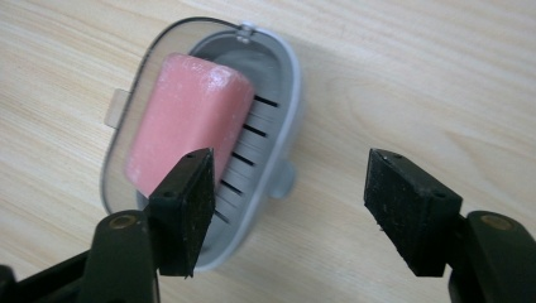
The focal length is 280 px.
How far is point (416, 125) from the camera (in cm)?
17.8
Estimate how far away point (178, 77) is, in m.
0.156
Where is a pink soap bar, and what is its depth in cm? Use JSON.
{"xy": [201, 97], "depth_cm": 15.1}
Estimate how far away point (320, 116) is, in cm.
18.4
